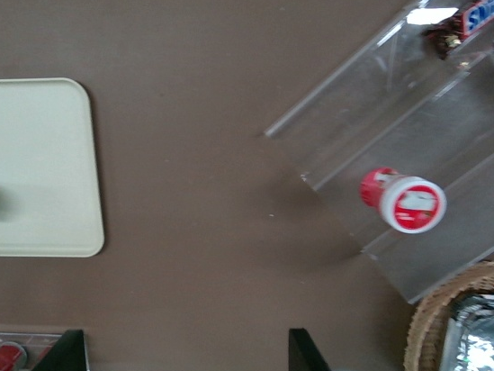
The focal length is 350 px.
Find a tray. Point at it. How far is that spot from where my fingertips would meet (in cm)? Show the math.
Where the fingertips would meet: at (188, 331), depth ≈ 15.5 cm
Tray: at (14, 132), depth ≈ 50.8 cm
Forward = object depth - fingertip depth = 50.8 - 15.5 = 35.3 cm
Right of the fingertips ≈ -27.8 cm
Down from the fingertips ≈ -17.0 cm
Distance = √(forward² + right² + down²) = √(35.3² + (-27.8)² + (-17.0)²) = 48.0 cm
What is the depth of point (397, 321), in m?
0.558
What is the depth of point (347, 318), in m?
0.562
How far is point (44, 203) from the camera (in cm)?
53.6
